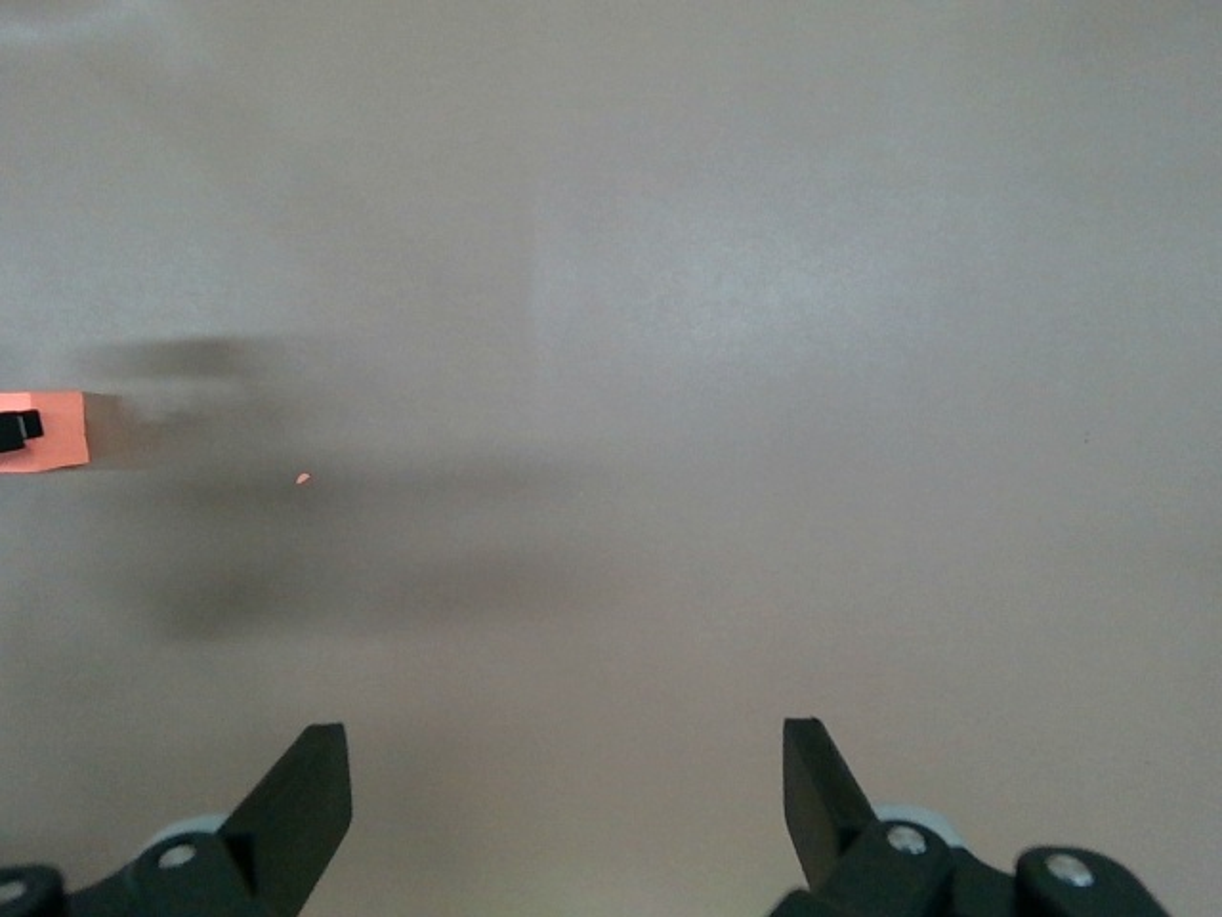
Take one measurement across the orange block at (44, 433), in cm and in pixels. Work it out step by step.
Actual size ≈ 6.4 cm
Opposite edges: (44, 392), (44, 470)
Size in pixels = 470 - 392 = 78 px
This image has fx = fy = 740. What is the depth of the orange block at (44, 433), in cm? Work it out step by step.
Depth = focal length · actual size / size in pixels = 740 · 6.4 / 78 = 60.7 cm
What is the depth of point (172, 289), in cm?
61.5
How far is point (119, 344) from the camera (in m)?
0.622
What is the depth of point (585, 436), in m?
0.628
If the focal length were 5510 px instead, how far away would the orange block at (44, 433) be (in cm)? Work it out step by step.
Depth = focal length · actual size / size in pixels = 5510 · 6.4 / 78 = 452.1 cm
